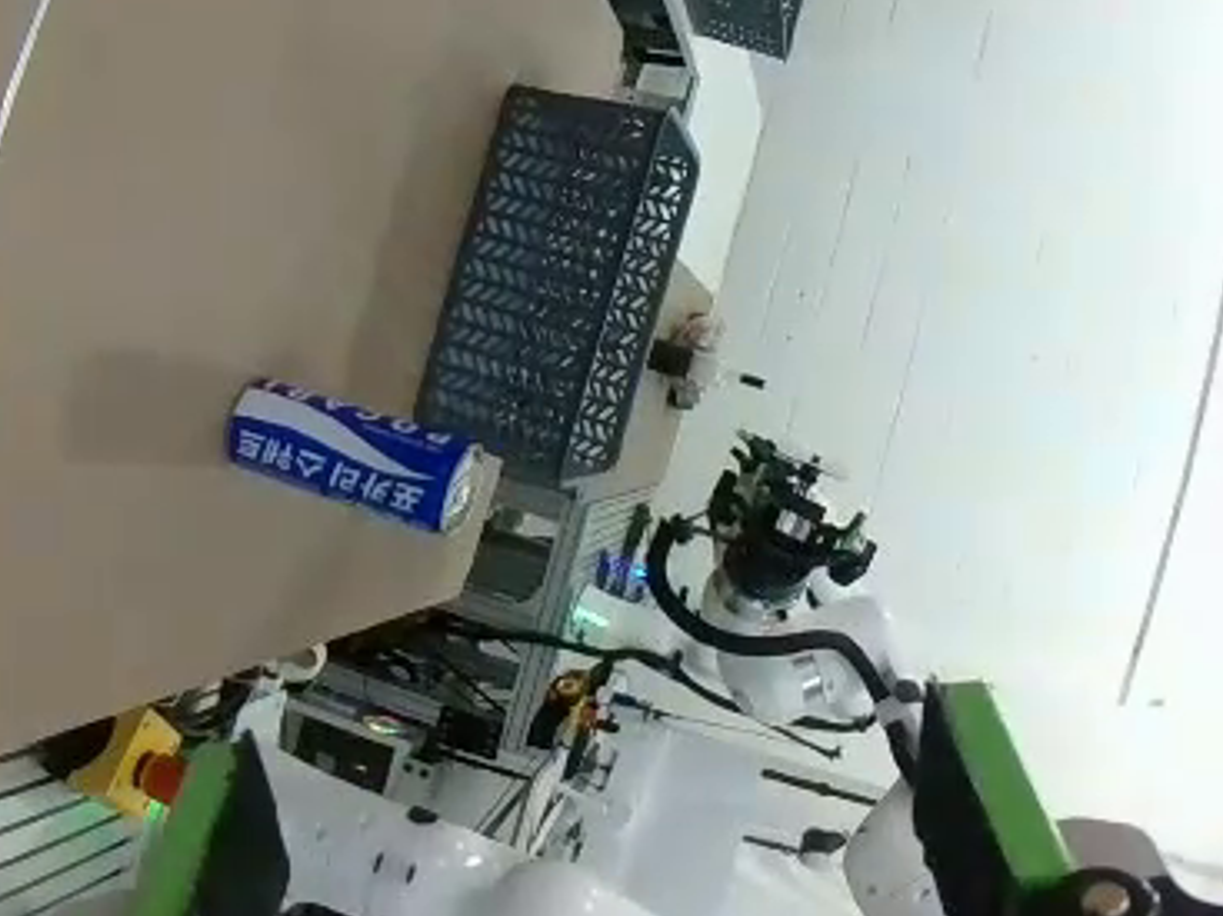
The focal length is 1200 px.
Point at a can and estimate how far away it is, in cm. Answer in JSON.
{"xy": [311, 441], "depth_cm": 63.4}
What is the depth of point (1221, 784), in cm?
339.0
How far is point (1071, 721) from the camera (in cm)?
355.8
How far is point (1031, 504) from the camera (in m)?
3.656
